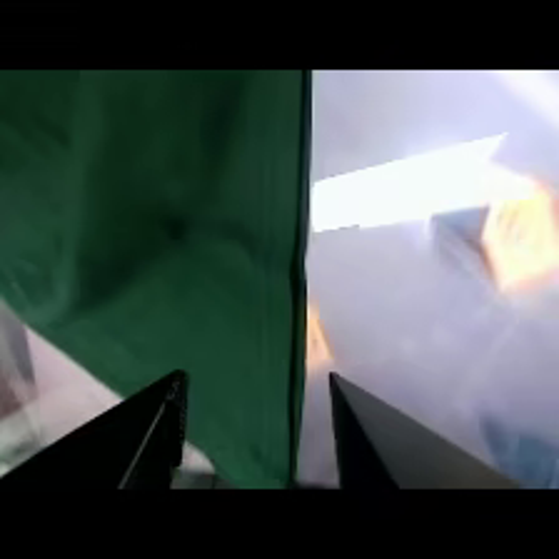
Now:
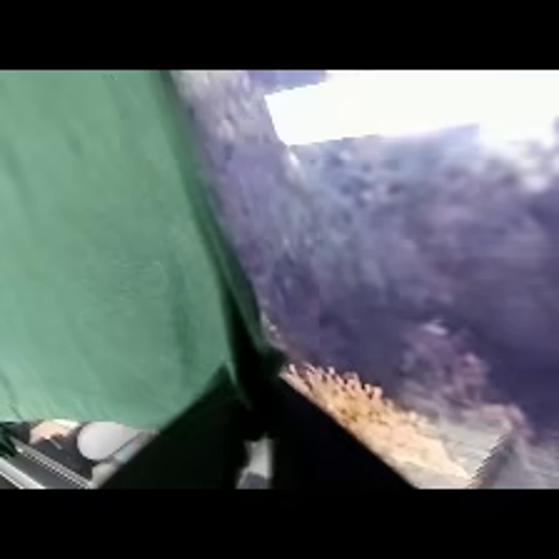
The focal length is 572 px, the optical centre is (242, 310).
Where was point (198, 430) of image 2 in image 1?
on the gripper
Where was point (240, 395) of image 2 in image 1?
on the gripper
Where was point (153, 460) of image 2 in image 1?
on the gripper
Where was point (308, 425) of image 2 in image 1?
on the gripper
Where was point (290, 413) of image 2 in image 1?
on the gripper
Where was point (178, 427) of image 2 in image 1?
on the gripper
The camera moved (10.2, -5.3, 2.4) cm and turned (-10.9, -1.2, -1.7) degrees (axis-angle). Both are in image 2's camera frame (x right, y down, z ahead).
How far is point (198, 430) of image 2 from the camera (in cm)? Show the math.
Match in image 1: it moves with the camera, so can't triangulate
Depth by eye ≈ 12.1 cm
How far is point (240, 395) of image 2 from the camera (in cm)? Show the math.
Match in image 1: it moves with the camera, so can't triangulate
Depth by eye ≈ 14.6 cm
